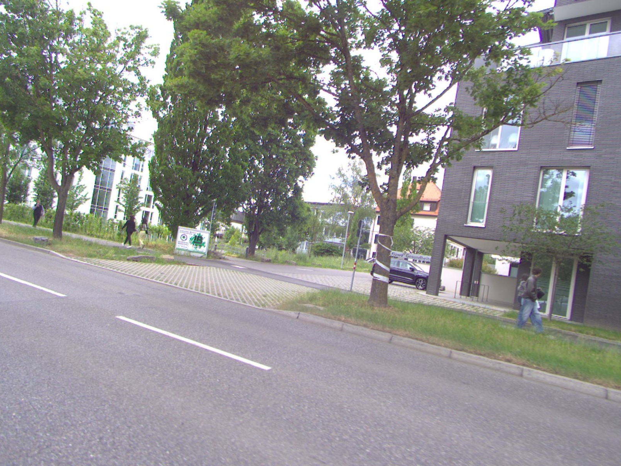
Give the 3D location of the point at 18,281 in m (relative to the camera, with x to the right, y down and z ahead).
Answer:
(-6.10, 0.97, 7.76)

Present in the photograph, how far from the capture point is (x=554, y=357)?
21.3 ft

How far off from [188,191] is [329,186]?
39032 mm

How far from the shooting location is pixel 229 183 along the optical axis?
22452mm

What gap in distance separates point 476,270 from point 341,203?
3083 centimetres

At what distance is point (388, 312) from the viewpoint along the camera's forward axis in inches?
345

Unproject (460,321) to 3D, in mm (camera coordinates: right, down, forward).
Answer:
(3617, 2057, 9341)

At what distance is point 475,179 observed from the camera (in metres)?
18.5

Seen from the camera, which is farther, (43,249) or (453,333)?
(43,249)

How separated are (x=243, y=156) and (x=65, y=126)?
9.27 meters

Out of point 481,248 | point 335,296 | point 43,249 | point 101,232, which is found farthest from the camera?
point 101,232

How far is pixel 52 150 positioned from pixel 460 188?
19600mm

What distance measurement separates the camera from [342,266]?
3371 cm

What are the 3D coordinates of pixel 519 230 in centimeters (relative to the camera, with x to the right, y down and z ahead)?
(749, -8, 1402)

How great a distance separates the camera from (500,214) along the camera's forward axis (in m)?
17.5

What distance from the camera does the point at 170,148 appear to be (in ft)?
70.5

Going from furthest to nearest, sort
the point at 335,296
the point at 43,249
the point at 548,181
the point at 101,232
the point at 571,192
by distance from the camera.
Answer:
the point at 101,232 > the point at 571,192 > the point at 548,181 > the point at 43,249 > the point at 335,296

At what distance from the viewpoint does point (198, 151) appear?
75.9ft

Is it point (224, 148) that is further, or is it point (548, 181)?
point (224, 148)

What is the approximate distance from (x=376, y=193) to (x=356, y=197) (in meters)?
48.0

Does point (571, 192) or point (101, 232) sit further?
point (101, 232)

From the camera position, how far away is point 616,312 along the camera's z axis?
48.5 ft

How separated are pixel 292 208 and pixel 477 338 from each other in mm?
20648
